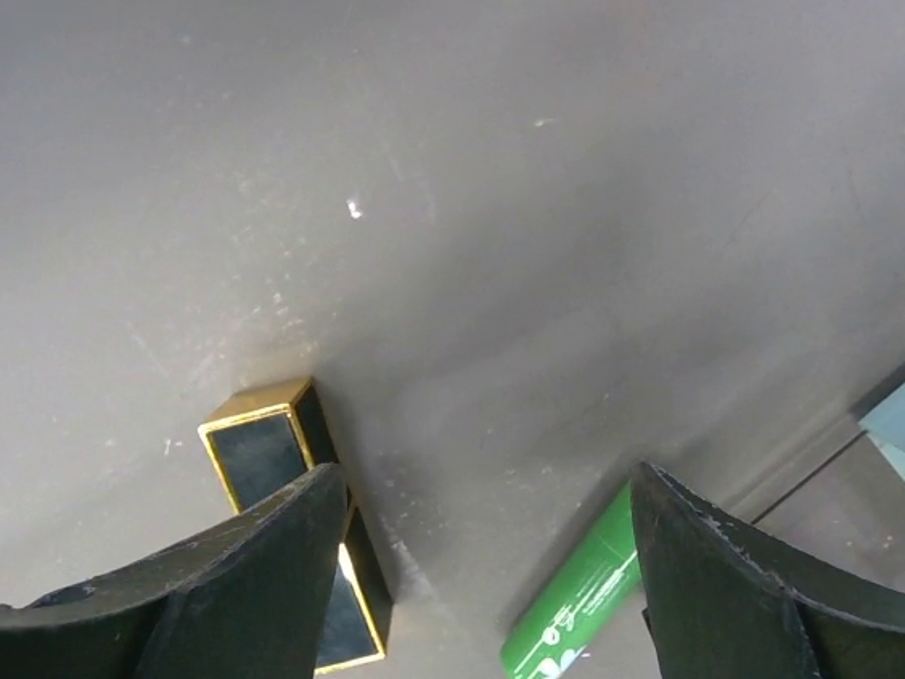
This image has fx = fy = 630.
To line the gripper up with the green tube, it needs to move 3 cm right.
